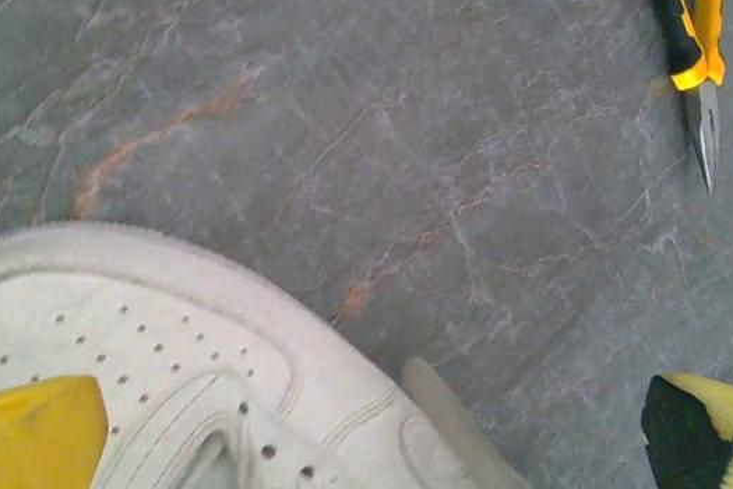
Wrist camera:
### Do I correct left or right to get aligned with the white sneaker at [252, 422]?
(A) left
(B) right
(A) left

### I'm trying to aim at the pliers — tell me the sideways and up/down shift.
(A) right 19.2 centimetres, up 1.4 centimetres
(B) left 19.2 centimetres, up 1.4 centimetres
(A) right 19.2 centimetres, up 1.4 centimetres

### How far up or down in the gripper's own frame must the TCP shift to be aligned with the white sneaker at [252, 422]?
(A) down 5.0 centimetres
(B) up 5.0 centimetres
(A) down 5.0 centimetres

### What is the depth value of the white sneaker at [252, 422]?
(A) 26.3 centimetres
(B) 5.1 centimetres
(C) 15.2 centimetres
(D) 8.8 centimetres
(C) 15.2 centimetres

